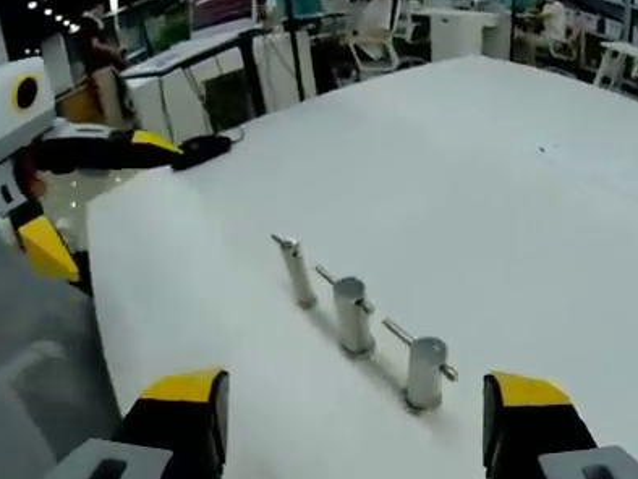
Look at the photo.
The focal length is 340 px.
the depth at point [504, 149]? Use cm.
I'd estimate 42.9 centimeters.
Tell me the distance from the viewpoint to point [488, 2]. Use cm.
About 332.2 centimeters.
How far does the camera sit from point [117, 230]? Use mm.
Roughly 421 millimeters.
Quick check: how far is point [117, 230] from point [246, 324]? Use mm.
Just about 280 millimeters.
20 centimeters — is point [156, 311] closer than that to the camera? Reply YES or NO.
NO
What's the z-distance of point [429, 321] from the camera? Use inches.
Approximately 9.6 inches.
